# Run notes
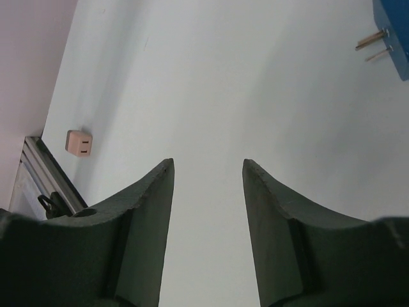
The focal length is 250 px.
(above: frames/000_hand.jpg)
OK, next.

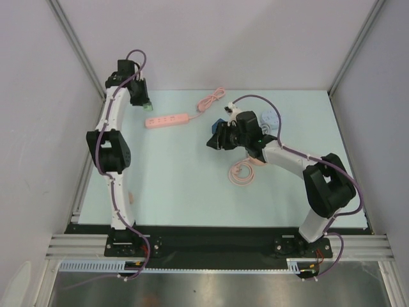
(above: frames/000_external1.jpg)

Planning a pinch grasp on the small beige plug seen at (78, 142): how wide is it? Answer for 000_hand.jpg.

That'd be about 5.0 centimetres.

